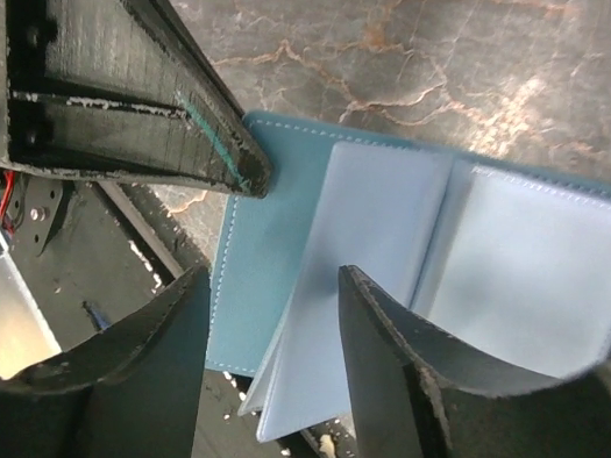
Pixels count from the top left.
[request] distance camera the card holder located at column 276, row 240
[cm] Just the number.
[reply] 17.5
